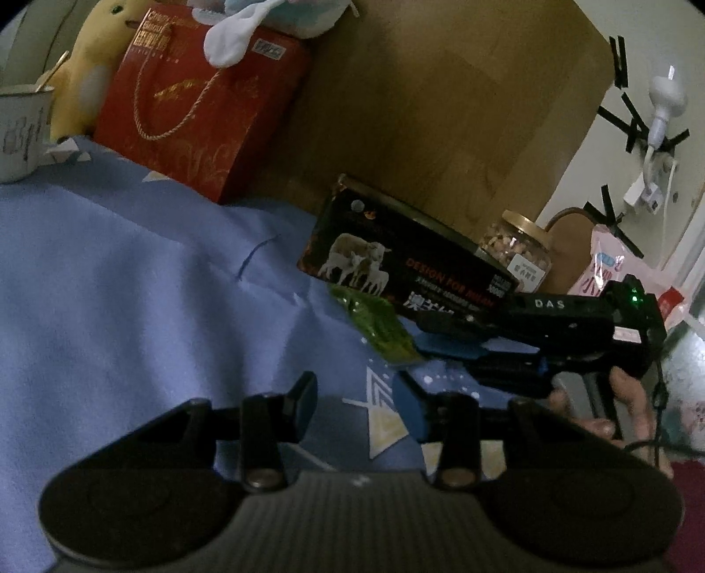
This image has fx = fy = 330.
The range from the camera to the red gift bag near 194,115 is 260 millimetres.
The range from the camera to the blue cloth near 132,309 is 144 millimetres.
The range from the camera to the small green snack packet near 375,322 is 246 millimetres.
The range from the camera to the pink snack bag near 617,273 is 412 millimetres.
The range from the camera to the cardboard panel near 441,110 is 382 millimetres.
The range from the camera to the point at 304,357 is 187 millimetres.
